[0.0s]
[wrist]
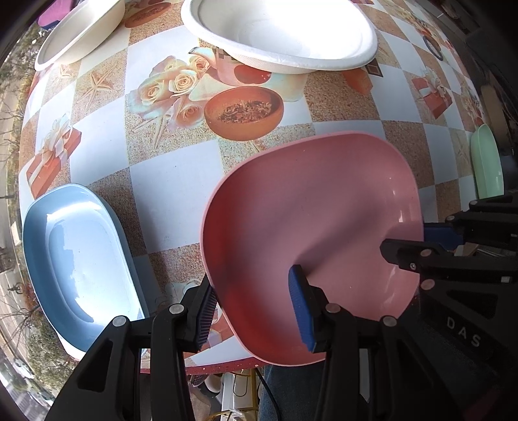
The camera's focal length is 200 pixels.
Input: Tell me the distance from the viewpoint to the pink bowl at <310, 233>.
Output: The distance between the lens and the pink bowl at <310, 233> is 4.9 inches.
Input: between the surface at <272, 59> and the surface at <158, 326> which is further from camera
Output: Given the surface at <272, 59> and the surface at <158, 326>, the farther one from the lens is the surface at <272, 59>.
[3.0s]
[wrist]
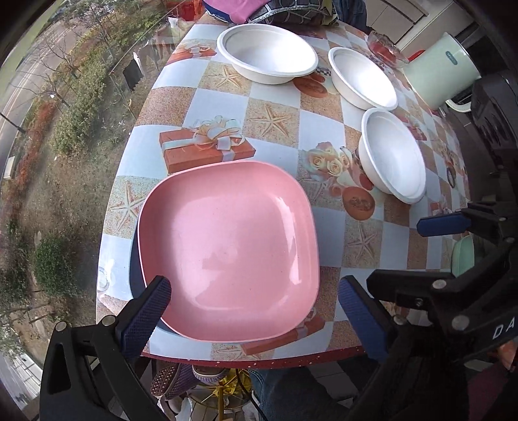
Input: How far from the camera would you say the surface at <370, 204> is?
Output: From the viewpoint of this photo, the surface at <370, 204> is 9.4 inches away.
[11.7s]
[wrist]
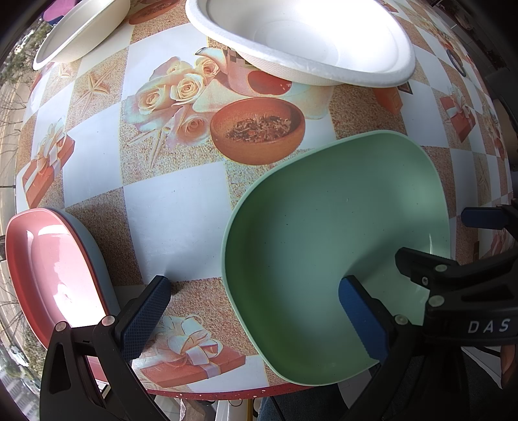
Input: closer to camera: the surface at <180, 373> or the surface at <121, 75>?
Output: In the comparison between the surface at <180, 373> and the surface at <121, 75>, the closer to the camera is the surface at <121, 75>.
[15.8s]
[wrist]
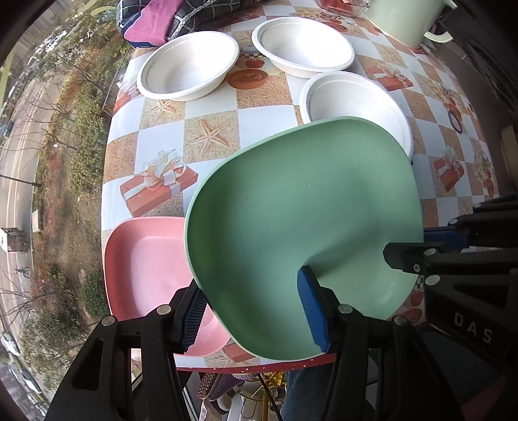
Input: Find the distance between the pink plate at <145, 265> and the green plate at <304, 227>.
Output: The segment joining the pink plate at <145, 265> and the green plate at <304, 227> has a length of 7.0 inches.
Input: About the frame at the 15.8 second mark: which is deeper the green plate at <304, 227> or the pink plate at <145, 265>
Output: In terms of distance to the camera, between the green plate at <304, 227> and the pink plate at <145, 265> the larger belongs to the pink plate.
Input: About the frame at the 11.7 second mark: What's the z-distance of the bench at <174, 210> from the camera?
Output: The bench at <174, 210> sits 4.5 inches from the camera.
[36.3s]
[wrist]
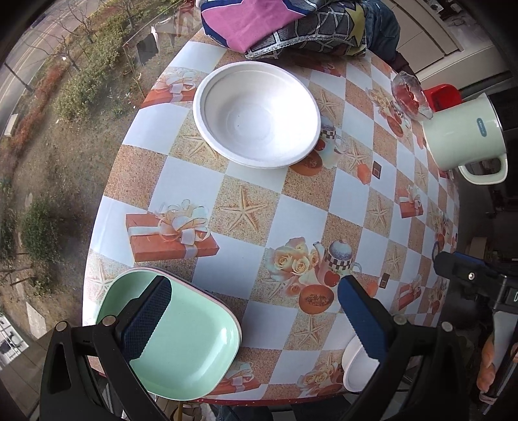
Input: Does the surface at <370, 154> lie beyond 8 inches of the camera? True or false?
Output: True
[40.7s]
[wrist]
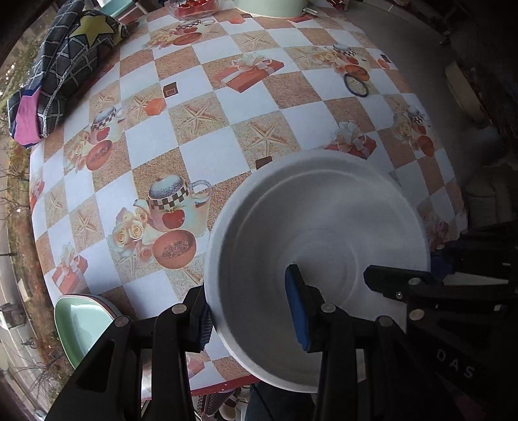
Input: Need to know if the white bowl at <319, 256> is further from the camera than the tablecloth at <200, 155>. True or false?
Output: False
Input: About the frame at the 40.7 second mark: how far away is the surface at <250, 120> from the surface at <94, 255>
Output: The segment joining the surface at <94, 255> and the surface at <250, 120> has a length of 10.2 inches.
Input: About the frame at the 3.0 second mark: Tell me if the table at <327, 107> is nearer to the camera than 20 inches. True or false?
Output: True
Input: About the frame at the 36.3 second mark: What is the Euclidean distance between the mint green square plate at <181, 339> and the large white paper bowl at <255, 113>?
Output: The straight-line distance between the mint green square plate at <181, 339> and the large white paper bowl at <255, 113> is 10.7 inches.
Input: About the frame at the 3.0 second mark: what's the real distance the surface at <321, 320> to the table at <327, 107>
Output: In the real scene, the surface at <321, 320> and the table at <327, 107> are separated by 11.4 inches, point to point.
